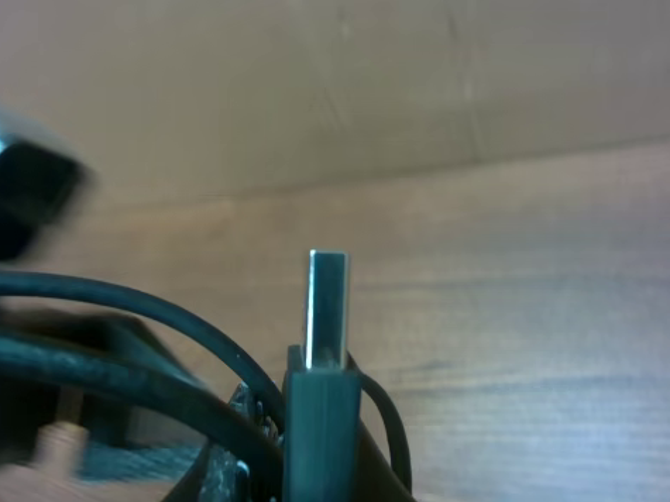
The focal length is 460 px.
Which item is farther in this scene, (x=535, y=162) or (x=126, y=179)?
(x=126, y=179)

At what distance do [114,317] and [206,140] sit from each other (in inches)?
19.52

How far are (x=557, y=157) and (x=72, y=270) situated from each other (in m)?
0.798

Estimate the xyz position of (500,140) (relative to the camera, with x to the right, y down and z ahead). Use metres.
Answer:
(0.192, -0.130, 0.547)

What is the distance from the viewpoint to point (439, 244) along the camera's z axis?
545 mm

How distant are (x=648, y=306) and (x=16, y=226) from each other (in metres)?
0.485

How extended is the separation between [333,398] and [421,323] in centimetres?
45.2

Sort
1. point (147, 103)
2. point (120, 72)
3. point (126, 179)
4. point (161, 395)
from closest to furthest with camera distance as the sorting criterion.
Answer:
point (161, 395) → point (120, 72) → point (147, 103) → point (126, 179)

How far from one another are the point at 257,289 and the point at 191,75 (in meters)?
0.283

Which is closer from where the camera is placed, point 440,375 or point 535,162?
point 440,375

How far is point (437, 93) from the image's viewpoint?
504 millimetres

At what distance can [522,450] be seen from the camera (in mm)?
407

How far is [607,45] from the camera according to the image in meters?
0.430

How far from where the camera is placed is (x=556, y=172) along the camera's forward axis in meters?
0.535

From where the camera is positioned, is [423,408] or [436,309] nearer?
[423,408]

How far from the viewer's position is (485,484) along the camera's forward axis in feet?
1.329

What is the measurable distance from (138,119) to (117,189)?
21.2cm

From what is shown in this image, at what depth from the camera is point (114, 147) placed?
2.228 ft

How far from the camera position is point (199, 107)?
0.579m

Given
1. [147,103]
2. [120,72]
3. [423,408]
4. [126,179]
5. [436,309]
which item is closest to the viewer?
[423,408]

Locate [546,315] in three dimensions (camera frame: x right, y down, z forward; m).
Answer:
(0.205, 0.062, 0.459)

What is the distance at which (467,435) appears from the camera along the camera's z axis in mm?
430

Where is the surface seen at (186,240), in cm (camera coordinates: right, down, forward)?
(-24.0, -1.7, 72.5)
